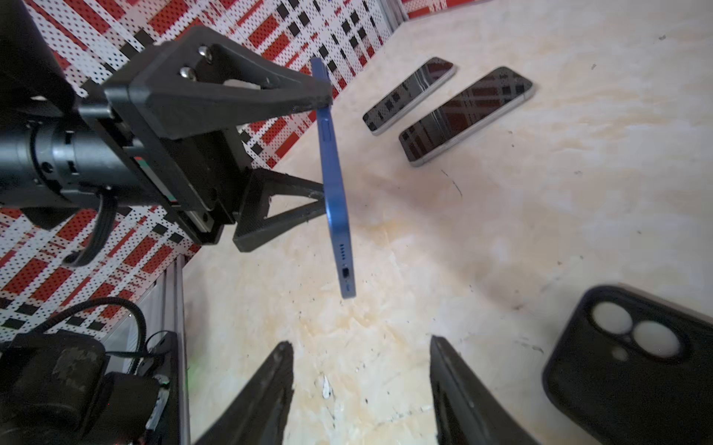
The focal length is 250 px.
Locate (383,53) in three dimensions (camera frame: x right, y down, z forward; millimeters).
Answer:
(48, -336, 545)

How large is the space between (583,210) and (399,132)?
0.234 metres

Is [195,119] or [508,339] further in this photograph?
[508,339]

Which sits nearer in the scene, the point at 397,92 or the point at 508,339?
the point at 508,339

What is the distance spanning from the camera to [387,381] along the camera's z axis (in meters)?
0.193

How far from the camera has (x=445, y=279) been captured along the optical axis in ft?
0.692

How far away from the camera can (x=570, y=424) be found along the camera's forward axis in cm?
13.4

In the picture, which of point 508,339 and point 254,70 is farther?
point 508,339

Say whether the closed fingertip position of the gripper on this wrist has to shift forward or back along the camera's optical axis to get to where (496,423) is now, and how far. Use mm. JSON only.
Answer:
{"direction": "back", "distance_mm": 36}

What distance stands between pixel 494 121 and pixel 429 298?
0.197 m

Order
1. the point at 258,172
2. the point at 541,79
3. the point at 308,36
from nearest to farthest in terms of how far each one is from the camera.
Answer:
the point at 258,172 < the point at 541,79 < the point at 308,36

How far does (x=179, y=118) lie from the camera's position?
106 millimetres

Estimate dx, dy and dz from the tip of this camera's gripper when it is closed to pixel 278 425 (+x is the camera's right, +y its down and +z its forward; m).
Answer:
(-0.026, 0.013, -0.014)

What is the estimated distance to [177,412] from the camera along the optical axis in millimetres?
286

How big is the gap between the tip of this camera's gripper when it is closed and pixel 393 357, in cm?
12.3

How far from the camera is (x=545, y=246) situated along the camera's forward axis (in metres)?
0.185

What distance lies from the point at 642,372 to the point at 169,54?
0.896 feet

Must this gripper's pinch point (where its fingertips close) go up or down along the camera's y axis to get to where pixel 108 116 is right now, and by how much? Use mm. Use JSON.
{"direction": "up", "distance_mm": 90}

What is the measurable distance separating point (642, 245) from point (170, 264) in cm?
71.9

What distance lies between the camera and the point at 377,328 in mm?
220

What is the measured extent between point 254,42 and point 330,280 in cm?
48.5

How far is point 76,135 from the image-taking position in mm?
132

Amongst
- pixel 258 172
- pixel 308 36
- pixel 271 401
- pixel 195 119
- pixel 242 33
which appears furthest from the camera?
pixel 308 36

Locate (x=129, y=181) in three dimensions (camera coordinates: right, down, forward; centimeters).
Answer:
(-12.9, -1.9, 13.8)

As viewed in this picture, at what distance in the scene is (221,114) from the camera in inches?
4.41

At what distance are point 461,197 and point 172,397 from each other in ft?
1.309

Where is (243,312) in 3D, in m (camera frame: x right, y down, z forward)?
(-0.156, 0.119, 0.330)
